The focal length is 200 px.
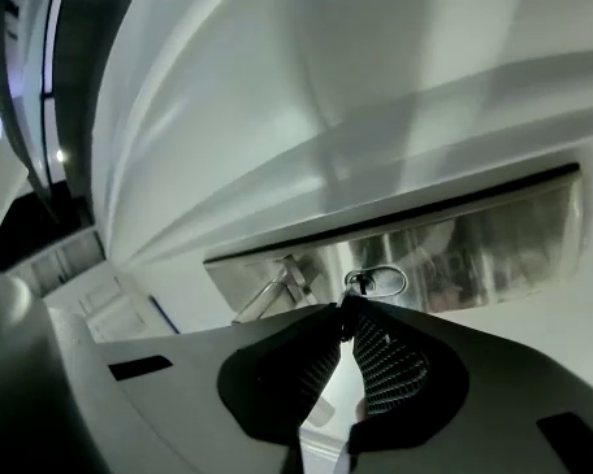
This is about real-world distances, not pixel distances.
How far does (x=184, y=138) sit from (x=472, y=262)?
0.549ft

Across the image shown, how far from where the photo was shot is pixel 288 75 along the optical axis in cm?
5.7

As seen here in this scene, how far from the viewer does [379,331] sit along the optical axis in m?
0.085

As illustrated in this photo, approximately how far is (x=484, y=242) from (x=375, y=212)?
59 mm

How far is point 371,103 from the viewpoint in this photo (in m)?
0.051

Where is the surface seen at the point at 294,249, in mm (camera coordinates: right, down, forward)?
(-1, 9, 137)

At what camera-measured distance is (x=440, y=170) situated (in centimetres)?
5.1

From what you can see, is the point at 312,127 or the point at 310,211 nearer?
the point at 312,127

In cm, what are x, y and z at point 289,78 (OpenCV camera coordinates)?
(-0.5, -5.6, 5.7)

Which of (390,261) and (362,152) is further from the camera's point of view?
(390,261)

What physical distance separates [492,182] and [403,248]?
0.056 meters

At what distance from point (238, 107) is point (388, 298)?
0.131 m

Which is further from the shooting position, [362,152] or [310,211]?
[310,211]

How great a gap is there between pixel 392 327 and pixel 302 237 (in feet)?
0.277

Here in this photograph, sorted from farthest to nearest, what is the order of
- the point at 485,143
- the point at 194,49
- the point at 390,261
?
the point at 390,261, the point at 194,49, the point at 485,143

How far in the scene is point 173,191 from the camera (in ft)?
0.431

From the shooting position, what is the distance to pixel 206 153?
0.096 m

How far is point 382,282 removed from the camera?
0.360 ft

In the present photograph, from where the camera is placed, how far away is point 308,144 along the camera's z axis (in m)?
0.070

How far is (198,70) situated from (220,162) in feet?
0.148

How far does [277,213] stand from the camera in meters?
0.098

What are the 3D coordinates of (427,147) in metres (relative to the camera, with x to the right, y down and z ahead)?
(0.041, -0.028, 0.049)

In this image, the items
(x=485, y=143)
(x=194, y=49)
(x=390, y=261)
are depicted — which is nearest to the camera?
(x=485, y=143)
